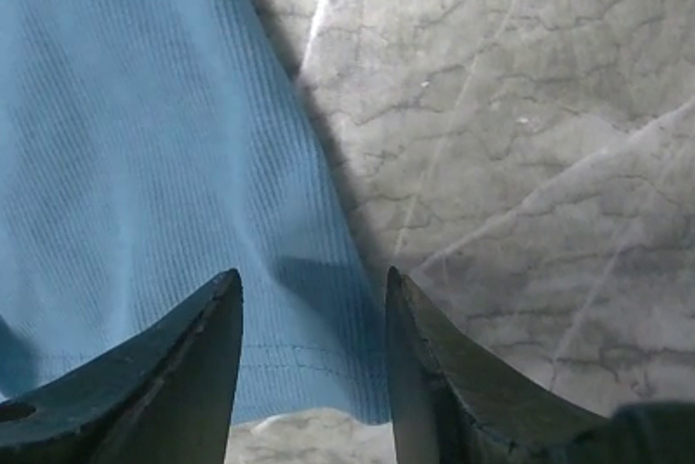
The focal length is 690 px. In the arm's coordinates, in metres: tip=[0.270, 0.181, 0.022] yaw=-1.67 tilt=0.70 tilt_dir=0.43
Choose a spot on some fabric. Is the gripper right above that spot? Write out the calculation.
Fabric: pixel (37, 124)
Spot straight below the gripper: (326, 278)
Error right in the picture ≈ -0.081 m
Error up in the picture ≈ 0.030 m
Picture right, in the arm's axes = (cos(yaw), sin(yaw)) = (cos(-1.67), sin(-1.67)) = (-0.099, -0.995)
Picture up, in the arm's axes = (-sin(yaw), cos(yaw)) = (0.995, -0.099)
Move = error right × picture right + error up × picture up = -0.081 × (-0.099, -0.995) + 0.030 × (0.995, -0.099) = (0.038, 0.078) m
Target = tip + move = (0.270, 0.181) + (0.038, 0.078) = (0.308, 0.259) m
Length of the move = √(0.038² + 0.078²) = 0.087 m
Lined up (within 0.02 m)? 0.087 ≥ 0.02, so no
